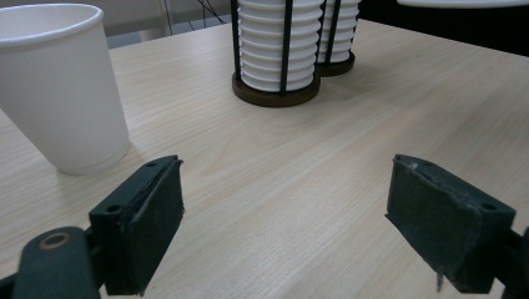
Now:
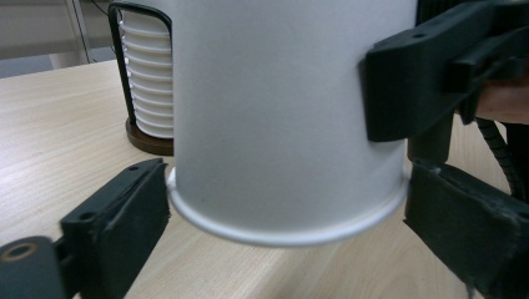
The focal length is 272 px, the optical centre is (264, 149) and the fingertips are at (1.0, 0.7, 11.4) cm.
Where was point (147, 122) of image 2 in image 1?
[254, 77]
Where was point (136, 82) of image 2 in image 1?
[248, 39]
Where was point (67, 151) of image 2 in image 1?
[181, 103]
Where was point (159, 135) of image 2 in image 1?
[263, 88]
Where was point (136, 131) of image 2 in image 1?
[242, 85]
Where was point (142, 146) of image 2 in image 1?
[248, 98]
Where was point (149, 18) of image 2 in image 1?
out of view
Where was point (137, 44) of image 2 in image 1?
[252, 1]
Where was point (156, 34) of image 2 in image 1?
out of view
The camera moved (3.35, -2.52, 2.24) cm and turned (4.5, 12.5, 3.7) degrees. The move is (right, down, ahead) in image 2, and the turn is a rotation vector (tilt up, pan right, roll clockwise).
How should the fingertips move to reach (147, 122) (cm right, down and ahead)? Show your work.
In image 1: (254, 77)
Lens distortion: small
Without the rotation = (254, 77) rotated by (-4.5, -12.5, -3.7) degrees = (190, 100)
Parallax in x = 190 - 147 = 43 px
Pixels from centre = 190 - 264 = -74 px
Depth = (focal length · move right - pixels from centre · move ahead) / parallax = (272 · 3.35 - (-74) · 2.24) / 43 = (911.2 - (-165.76)) / 43 = 1076.96 / 43 = 25.0 cm
Right of the camera = (x - centre x) · depth / focal length = (147 - 264) · 25.0 / 272 = -10.8 cm
Down from the camera = (y - centre y) · depth / focal length = (122 - 149) · 25.0 / 272 = -2.5 cm
Offset = (right, down, depth) - fingertips = (-10.8, -2.5, 25.0) - (1.0, 0.7, 11.4) = (-11.8, -3.2, 13.6) cm
If I closed now, would that point be between the fingertips? no
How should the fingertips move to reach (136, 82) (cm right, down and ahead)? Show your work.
In image 1: (248, 39)
Lens distortion: small
Without the rotation = (248, 39) rotated by (-4.5, -12.5, -3.7) degrees = (181, 63)
Parallax in x = 181 - 136 = 45 px
Pixels from centre = 181 - 264 = -83 px
Depth = (focal length · move right - pixels from centre · move ahead) / parallax = (272 · 3.35 - (-83) · 2.24) / 45 = (911.2 - (-185.92)) / 45 = 1097.12 / 45 = 24.4 cm
Right of the camera = (x - centre x) · depth / focal length = (136 - 264) · 24.4 / 272 = -11.5 cm
Down from the camera = (y - centre y) · depth / focal length = (82 - 149) · 24.4 / 272 = -6.0 cm
Offset = (right, down, depth) - fingertips = (-11.5, -6.0, 24.4) - (1.0, 0.7, 11.4) = (-12.5, -6.7, 13.0) cm
If I closed now, would that point be between the fingertips? no
